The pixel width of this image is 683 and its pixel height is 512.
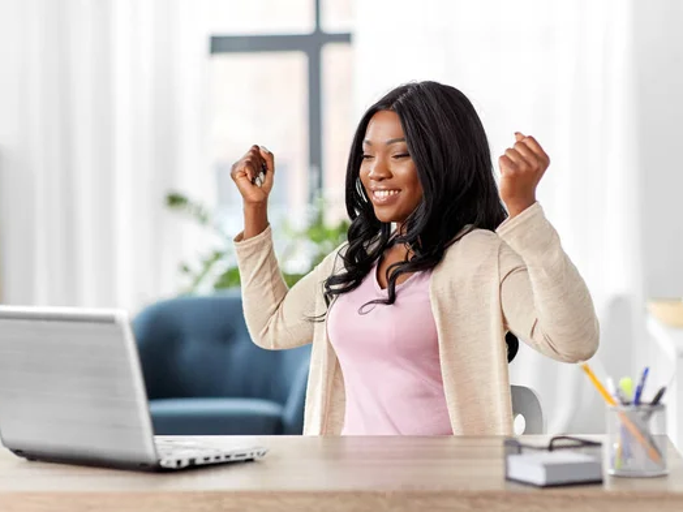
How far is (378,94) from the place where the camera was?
5045 mm

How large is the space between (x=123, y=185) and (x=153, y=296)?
19.7 inches

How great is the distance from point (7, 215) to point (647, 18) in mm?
2914

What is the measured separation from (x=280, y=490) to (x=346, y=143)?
4.33 m

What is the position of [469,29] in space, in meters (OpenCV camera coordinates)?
(0.54, -0.95, 5.38)

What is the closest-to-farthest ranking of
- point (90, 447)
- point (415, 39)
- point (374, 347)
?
point (90, 447), point (374, 347), point (415, 39)

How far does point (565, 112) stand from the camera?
17.4 feet

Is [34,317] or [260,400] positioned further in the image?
[260,400]

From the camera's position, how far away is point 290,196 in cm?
588

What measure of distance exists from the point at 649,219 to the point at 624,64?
66 cm

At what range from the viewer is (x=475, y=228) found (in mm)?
2223

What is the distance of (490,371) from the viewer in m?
2.16

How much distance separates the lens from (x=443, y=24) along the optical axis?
542 centimetres

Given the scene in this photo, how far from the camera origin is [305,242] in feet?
18.1

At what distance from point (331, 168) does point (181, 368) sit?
1489 mm

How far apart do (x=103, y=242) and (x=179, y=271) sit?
37 centimetres

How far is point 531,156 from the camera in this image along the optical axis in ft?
5.78

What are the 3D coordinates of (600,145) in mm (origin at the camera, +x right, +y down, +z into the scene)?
(1070, -458, 5296)

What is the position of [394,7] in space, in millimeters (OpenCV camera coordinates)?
(224, -1058, 5432)

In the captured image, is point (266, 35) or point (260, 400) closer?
point (260, 400)

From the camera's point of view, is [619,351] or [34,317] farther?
[619,351]

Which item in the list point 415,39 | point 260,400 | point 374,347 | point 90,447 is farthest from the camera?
point 415,39

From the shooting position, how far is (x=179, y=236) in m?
5.58
